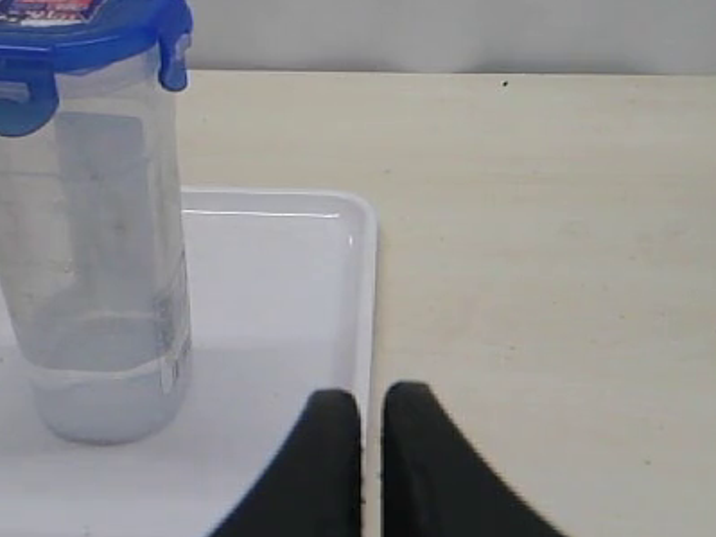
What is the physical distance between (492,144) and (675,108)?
15.3cm

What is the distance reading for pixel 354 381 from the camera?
395 millimetres

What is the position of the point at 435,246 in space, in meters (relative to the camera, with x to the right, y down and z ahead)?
(0.043, -0.012, 0.498)

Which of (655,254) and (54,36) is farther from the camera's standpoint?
(655,254)

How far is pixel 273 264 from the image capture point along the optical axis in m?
0.479

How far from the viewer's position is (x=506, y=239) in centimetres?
50.5

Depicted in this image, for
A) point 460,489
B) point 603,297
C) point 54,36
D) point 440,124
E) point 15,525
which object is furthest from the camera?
point 440,124

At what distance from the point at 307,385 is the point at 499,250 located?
15.1 cm

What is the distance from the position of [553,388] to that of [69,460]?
0.698 ft

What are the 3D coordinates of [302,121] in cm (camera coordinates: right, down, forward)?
(-4.0, -10.6, 62.9)

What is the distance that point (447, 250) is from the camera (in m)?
0.495

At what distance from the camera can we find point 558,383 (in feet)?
1.342

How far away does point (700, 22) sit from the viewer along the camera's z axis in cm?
67.1

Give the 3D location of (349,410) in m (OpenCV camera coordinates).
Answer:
(-0.001, 0.017, 0.108)

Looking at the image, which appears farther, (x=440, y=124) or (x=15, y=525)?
(x=440, y=124)

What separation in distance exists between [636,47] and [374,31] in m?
0.202

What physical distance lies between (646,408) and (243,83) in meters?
0.412

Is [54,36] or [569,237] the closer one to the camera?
[54,36]

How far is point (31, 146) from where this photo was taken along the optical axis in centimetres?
27.5

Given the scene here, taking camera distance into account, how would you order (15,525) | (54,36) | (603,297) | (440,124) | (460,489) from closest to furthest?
(460,489) < (54,36) < (15,525) < (603,297) < (440,124)

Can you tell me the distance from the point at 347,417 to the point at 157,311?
245mm

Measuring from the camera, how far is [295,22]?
689 millimetres

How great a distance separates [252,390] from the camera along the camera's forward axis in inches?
15.74
